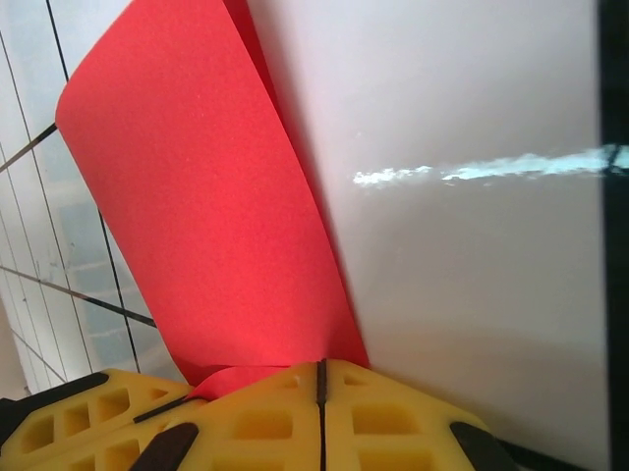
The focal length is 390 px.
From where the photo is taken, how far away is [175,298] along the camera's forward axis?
0.130m

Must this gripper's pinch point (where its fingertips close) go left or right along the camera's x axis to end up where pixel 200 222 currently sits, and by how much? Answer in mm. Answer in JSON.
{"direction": "left", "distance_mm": 34}

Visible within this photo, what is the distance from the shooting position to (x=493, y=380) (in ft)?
0.221

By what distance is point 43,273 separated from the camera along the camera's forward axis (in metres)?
0.312

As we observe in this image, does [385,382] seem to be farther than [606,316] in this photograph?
Yes

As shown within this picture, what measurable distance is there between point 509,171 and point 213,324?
0.094 m

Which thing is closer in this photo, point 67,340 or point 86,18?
point 86,18

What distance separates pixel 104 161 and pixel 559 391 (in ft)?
0.452

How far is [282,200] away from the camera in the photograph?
8.9 centimetres

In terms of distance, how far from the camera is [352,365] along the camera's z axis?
0.084 metres

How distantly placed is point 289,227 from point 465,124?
1.74 inches

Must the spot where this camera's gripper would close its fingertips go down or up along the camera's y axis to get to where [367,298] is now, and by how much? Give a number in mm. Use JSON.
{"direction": "up", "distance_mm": 22}

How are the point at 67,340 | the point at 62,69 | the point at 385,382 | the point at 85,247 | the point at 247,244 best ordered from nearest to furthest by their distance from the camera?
the point at 385,382, the point at 247,244, the point at 62,69, the point at 85,247, the point at 67,340

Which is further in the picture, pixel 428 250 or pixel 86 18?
pixel 86 18

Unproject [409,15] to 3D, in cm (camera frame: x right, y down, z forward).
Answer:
(1.6, -3.7, 6.3)

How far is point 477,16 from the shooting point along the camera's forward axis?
0.056m

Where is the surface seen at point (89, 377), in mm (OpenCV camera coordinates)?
(-84, 52, 145)

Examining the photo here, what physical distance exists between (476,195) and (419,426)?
3.9cm

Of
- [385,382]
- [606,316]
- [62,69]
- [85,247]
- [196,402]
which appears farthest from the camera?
[85,247]

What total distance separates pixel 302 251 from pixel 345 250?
0.011 meters

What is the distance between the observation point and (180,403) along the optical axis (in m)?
0.133

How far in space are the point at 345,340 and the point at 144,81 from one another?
0.085m

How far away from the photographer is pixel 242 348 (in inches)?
4.53

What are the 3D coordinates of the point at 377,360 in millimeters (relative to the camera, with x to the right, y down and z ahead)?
(14, 27, 85)

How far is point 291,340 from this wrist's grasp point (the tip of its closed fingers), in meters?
0.014

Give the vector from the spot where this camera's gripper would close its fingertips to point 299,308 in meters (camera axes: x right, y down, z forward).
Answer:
(-0.006, -0.018, 0.002)

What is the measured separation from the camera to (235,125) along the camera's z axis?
3.58 inches
